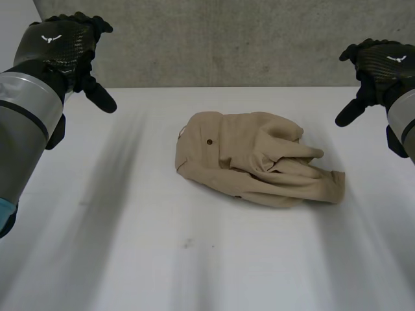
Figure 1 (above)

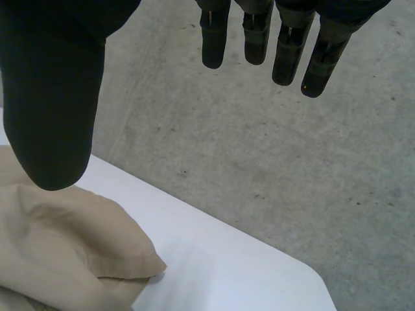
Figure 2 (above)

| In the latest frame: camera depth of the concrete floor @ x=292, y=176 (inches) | 25.9 |
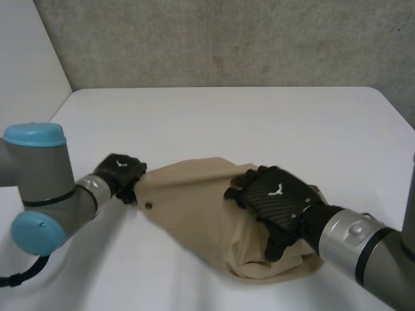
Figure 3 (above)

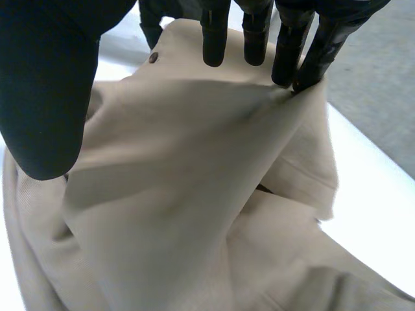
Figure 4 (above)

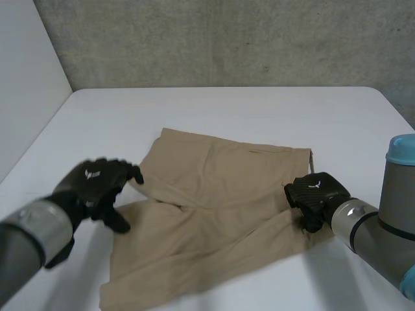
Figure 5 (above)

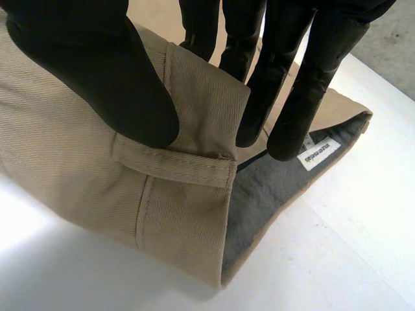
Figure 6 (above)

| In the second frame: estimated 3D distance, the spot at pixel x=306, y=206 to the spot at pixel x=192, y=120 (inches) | 14.8 |
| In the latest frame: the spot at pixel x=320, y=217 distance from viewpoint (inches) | 8.0 |
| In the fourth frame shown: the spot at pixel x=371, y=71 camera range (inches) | 26.9 |
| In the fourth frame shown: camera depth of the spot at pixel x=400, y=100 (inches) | 25.0 |
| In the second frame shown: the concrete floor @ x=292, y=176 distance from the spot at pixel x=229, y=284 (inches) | 12.4 |
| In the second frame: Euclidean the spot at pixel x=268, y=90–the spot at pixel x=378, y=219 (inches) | 17.0 |
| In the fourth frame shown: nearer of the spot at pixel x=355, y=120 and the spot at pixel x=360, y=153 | spot at pixel x=360, y=153 |
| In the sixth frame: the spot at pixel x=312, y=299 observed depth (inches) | 6.3 |
